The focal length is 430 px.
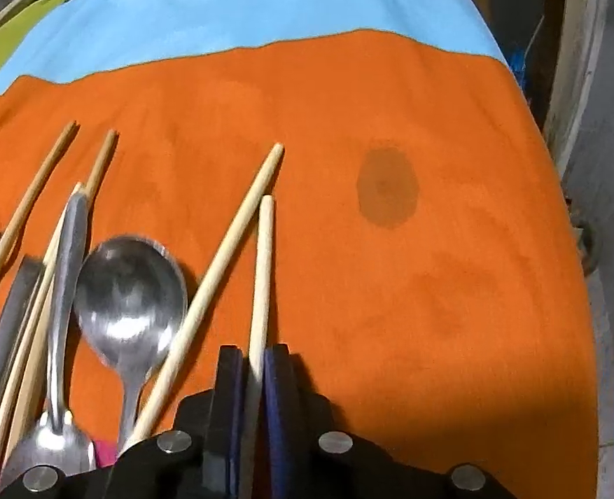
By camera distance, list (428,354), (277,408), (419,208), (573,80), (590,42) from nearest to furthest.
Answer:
(277,408), (428,354), (419,208), (590,42), (573,80)

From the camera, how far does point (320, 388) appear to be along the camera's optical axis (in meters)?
0.113

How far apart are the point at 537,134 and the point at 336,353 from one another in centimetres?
12.0

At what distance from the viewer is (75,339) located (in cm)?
13.7

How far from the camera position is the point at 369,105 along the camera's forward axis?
0.544 ft

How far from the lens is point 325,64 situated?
18.3cm

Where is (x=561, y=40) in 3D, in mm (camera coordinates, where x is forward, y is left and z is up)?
(655, -509, 394)

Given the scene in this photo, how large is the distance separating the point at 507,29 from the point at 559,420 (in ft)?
3.847

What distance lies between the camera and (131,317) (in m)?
0.128

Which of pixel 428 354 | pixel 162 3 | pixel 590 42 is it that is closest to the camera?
pixel 428 354

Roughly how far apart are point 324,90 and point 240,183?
2.20 inches

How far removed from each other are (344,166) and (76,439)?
131 mm

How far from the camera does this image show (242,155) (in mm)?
167

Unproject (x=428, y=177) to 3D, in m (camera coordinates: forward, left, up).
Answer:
(0.144, -0.042, 0.025)

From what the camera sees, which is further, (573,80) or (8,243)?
(573,80)

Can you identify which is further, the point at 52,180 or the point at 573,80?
the point at 573,80

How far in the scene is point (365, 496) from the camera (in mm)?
67

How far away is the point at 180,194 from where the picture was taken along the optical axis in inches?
6.41

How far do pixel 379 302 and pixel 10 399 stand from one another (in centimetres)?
13.4

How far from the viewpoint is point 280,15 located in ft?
0.699

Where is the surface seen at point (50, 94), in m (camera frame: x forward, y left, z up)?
(0.234, 0.166, 0.104)

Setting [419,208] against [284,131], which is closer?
[419,208]

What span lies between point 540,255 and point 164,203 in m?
0.138
